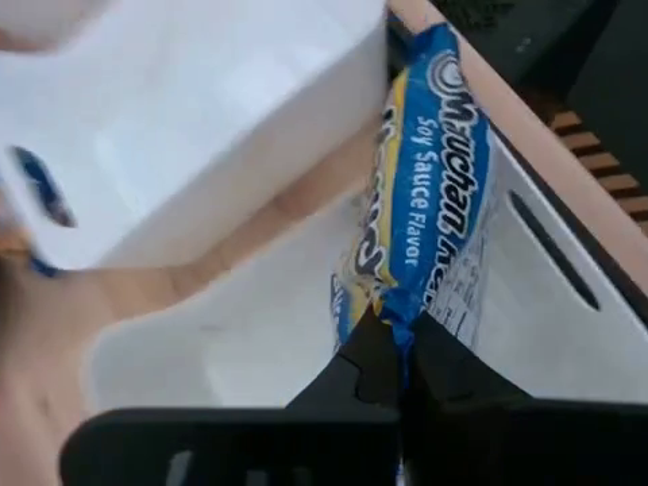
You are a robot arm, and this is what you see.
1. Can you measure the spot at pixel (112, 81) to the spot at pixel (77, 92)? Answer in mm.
~20 millimeters
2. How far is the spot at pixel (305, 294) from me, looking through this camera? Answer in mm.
~254 millimeters
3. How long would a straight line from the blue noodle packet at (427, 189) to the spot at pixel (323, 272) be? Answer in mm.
~156 millimeters
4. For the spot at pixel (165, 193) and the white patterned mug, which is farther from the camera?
No white patterned mug in this image
